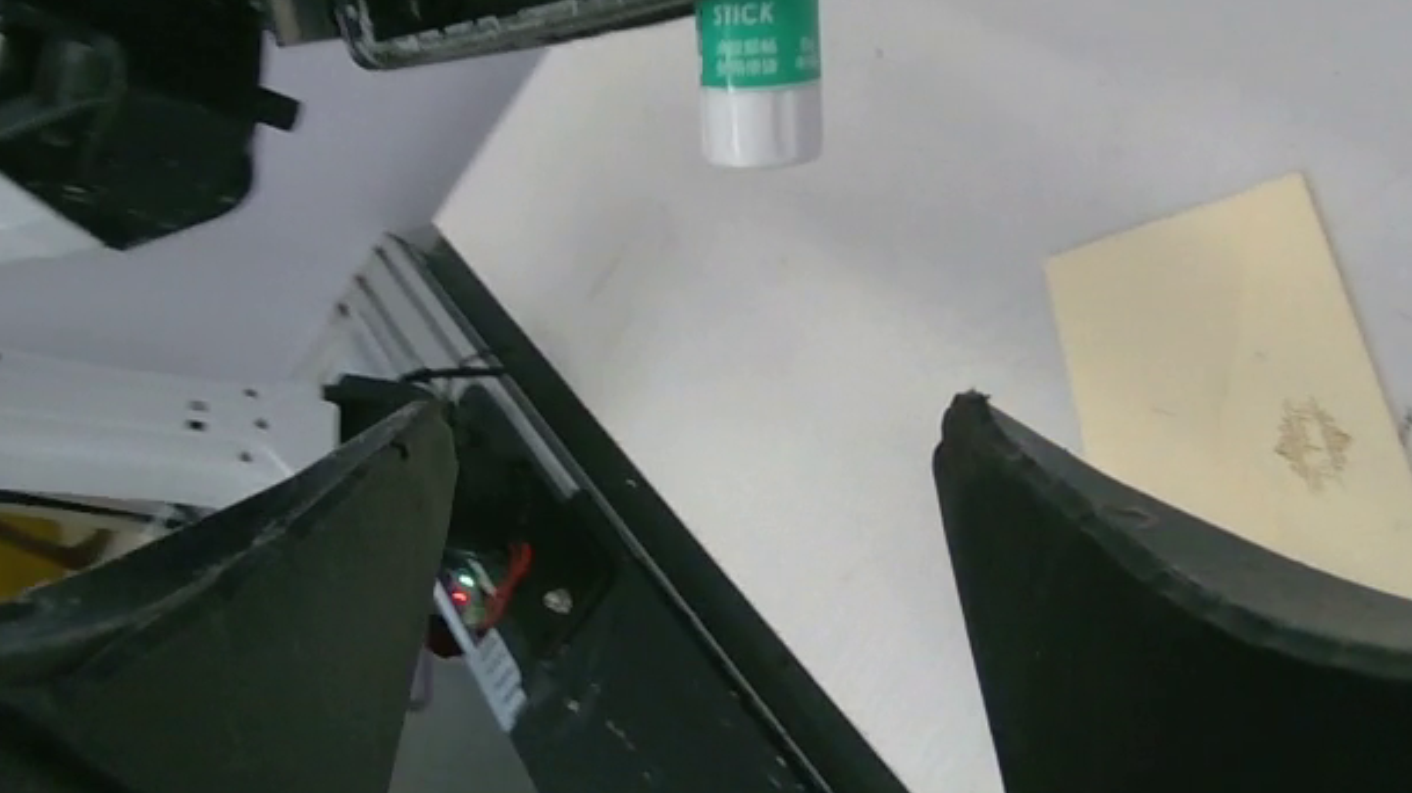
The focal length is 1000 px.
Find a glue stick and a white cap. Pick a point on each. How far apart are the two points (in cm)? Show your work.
Glue stick: pixel (766, 52), depth ≈ 15.0 cm
White cap: pixel (761, 121), depth ≈ 15.3 cm
Difference in the image plane ≈ 1.0 cm
Depth difference = 15.3 - 15.0 = 0.3 cm
Distance = √(difference in the image plane² + depth difference²) = √(1.0² + 0.3²) = 1.0 cm
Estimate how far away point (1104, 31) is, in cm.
48.7
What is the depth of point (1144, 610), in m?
0.080
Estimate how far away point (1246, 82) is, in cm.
43.5
